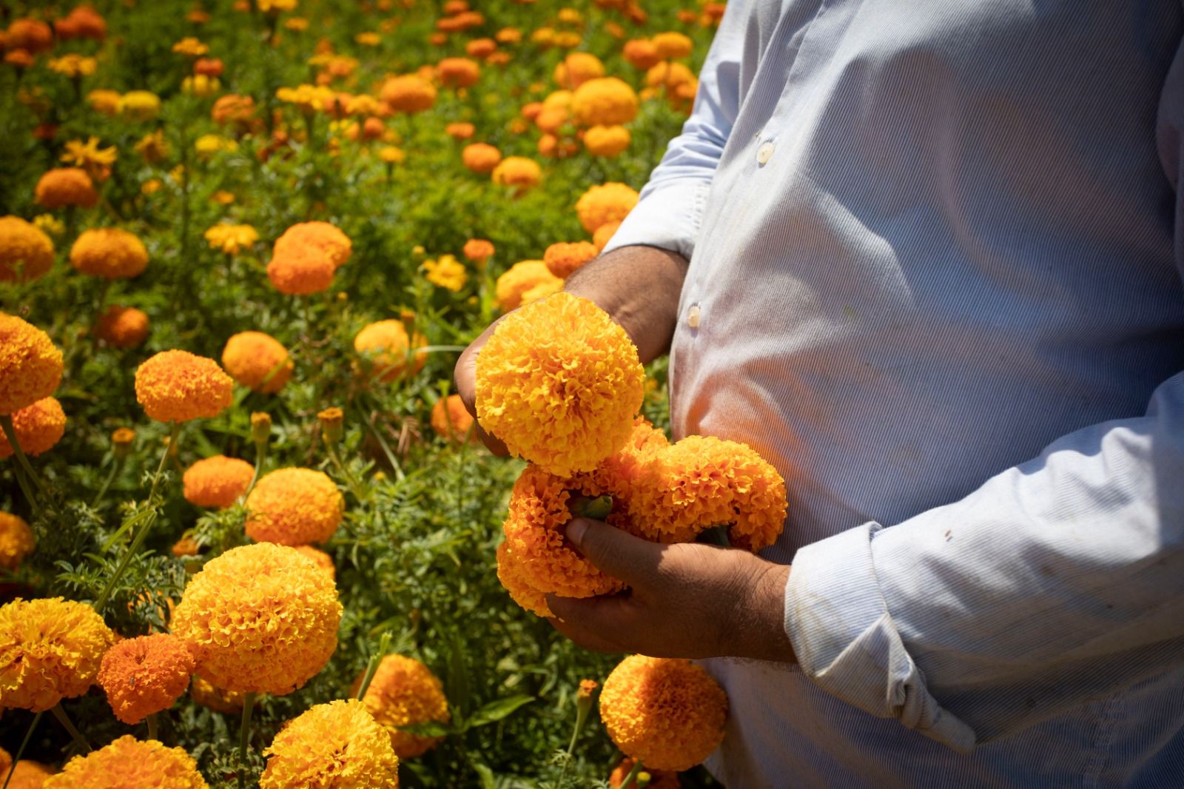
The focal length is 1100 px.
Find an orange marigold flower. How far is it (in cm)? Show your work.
Location: (559, 383)
Edges: (542, 300), (578, 471)
Span in pixels = √((578 - 542)² + (471 - 300)²) = 175 px
Physical span ≈ 9.0 cm
Depth = focal length × physical span / span in pixels = 1100 × 9.0 / 175 = 56.6 cm
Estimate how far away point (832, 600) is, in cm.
58.6
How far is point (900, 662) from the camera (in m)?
0.58
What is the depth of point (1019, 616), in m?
0.55
